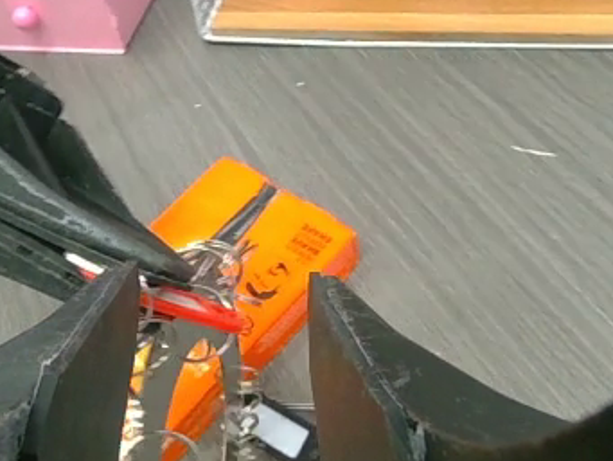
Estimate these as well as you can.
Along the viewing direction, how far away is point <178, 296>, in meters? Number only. 0.181
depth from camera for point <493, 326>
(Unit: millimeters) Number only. 361
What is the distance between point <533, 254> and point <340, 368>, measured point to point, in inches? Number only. 11.8
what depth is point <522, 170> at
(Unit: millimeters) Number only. 418
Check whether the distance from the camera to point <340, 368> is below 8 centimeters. no
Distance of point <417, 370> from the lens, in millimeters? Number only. 94
